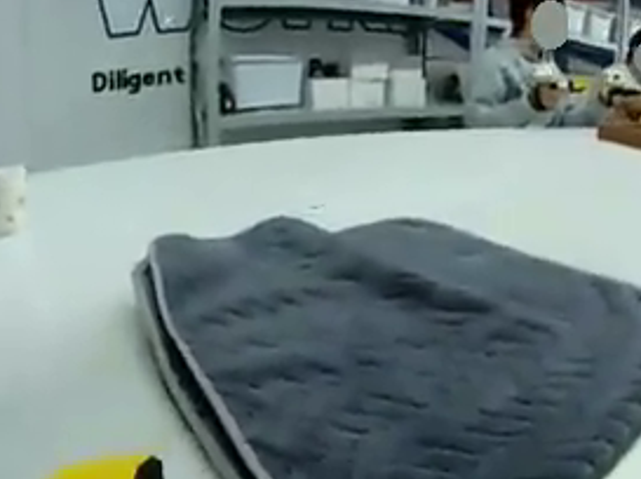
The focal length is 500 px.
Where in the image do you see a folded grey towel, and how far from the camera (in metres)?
(430, 386), 0.262 metres

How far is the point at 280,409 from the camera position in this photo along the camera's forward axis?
0.250m

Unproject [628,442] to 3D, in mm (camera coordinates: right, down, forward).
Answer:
(156, 110, 209)

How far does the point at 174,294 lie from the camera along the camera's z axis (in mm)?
367

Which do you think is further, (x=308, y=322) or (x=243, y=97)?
(x=243, y=97)

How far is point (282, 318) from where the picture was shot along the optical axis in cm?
34.0

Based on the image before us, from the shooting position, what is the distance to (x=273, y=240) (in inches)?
18.06

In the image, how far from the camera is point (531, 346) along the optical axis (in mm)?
287

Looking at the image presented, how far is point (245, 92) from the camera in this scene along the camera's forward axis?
2.453 m

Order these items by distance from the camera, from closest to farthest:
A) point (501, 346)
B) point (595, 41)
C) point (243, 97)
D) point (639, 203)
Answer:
point (501, 346), point (639, 203), point (243, 97), point (595, 41)

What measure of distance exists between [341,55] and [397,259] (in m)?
2.808

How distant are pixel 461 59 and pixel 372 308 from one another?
3.369 m

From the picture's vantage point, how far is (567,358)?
271 mm

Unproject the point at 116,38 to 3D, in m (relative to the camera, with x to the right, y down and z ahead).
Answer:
(-1.163, -1.057, 2.394)

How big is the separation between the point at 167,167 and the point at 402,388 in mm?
816

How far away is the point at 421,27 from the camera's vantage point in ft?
10.189

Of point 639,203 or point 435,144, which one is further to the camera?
point 435,144

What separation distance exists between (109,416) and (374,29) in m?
3.139

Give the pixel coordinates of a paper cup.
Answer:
(5,193)
